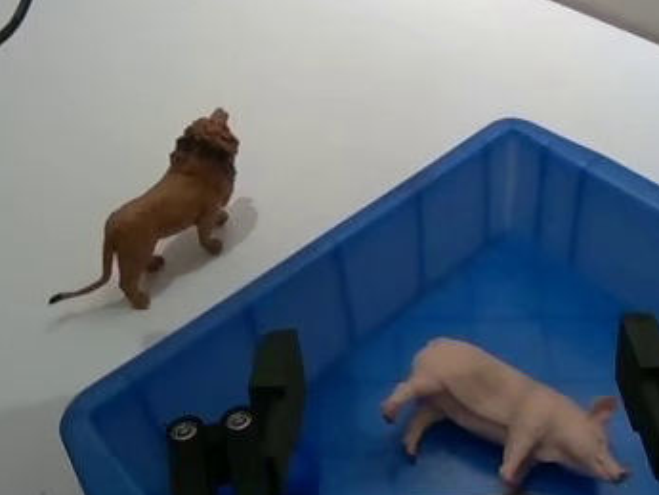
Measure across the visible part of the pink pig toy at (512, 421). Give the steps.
Physical size ≈ 8.7 cm
Edge pixels: (396, 386), (610, 451)
Size in the image = √((610 - 396)² + (451 - 386)²) = 224 px
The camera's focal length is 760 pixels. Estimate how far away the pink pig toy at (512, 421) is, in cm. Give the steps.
Distance = focal length · physical size / size in the image = 760 · 8.7 / 224 = 29.5 cm
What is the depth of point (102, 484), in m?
0.232
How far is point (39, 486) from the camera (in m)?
0.318
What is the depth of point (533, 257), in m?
0.391
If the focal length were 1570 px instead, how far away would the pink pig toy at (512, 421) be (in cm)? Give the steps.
Distance = focal length · physical size / size in the image = 1570 · 8.7 / 224 = 61.0 cm
